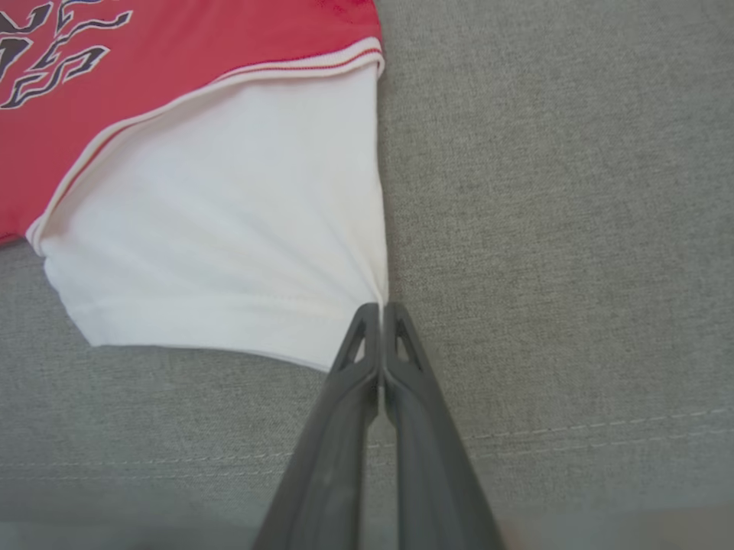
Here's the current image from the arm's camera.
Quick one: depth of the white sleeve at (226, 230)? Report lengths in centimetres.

The camera is 14.7 cm from the white sleeve at (226, 230).

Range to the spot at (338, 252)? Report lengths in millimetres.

134 mm or so.

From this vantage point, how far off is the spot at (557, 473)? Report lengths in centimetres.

Somewhere near 11.5 cm.

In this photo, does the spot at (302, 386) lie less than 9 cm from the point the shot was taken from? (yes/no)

no

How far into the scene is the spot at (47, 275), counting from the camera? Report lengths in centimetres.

About 16.2 cm from the camera.

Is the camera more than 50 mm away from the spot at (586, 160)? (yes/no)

yes

